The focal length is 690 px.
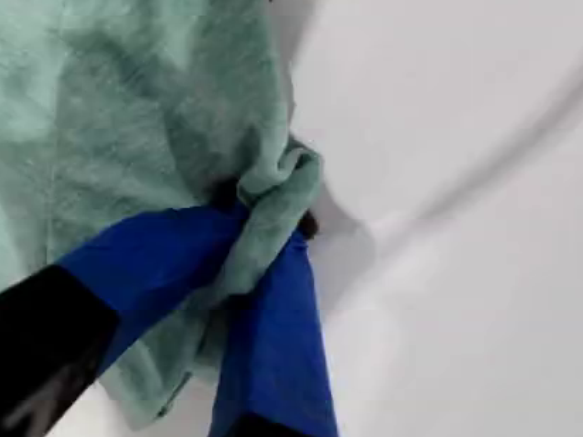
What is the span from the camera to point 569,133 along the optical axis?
14.1 cm

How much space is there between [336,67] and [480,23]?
28 mm

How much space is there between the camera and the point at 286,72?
5.62 inches

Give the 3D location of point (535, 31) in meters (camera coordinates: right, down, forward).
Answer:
(0.044, -0.034, 0.133)

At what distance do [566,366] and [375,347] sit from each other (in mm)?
45

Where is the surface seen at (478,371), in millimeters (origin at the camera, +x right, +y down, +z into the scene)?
(46, 38, 173)

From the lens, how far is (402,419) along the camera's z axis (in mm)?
185

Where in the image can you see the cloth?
(265, 228)

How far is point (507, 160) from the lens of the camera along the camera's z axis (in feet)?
0.48

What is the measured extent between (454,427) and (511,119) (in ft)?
0.28

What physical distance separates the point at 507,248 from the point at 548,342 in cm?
2.8

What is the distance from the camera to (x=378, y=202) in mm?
155

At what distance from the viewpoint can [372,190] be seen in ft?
0.51

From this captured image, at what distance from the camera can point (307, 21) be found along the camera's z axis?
0.457ft

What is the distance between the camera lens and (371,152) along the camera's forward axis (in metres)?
0.15
